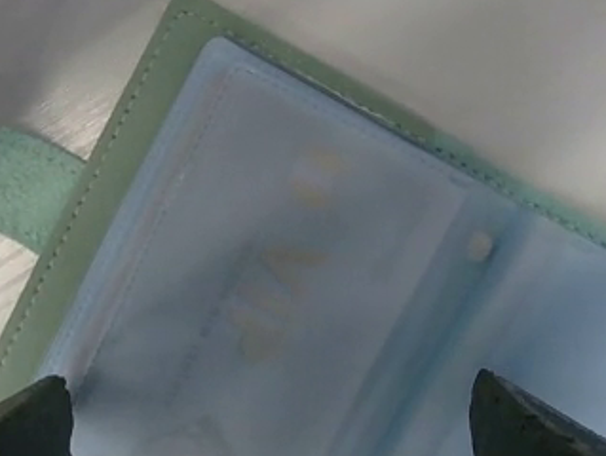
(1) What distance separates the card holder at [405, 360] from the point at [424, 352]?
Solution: 4 millimetres
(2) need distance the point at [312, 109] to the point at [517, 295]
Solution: 57 millimetres
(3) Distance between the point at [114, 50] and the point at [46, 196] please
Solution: 32 millimetres
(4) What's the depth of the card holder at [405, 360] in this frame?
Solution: 152 millimetres
